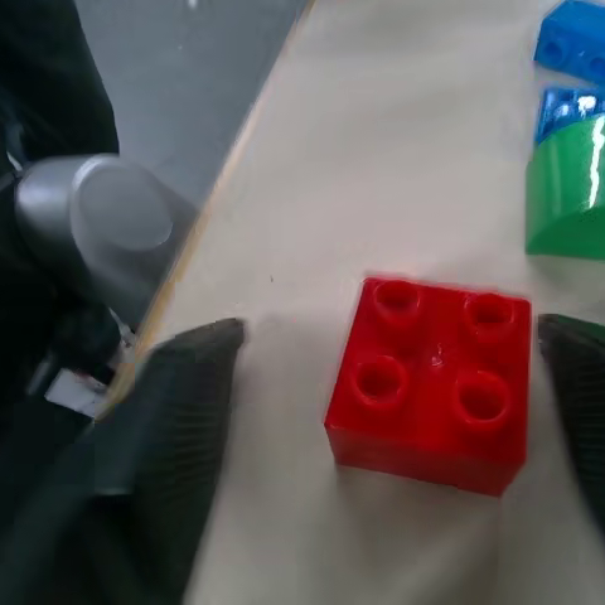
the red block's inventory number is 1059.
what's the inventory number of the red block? its inventory number is 1059.
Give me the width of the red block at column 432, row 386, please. 30 millimeters wide.
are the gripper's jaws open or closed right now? they're open, with a wide gap between them.
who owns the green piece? i can't tell who owns it from a photo.
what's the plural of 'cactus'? cacti or cactuses
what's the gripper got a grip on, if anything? nothing, as far as i can see
